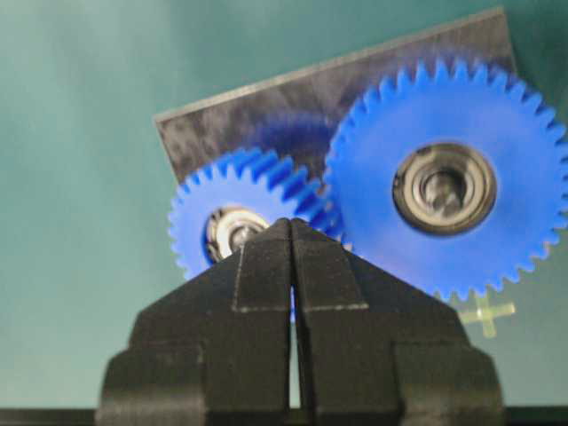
Prompt: In terms of distance from the camera, does the small gear located at <232, 222> exceed the spot at pixel <193, 100>?
Response: no

Prompt: What depth does the camera see the spot at pixel <161, 121> at? In centimeters, please.
Response: 25.0 centimetres

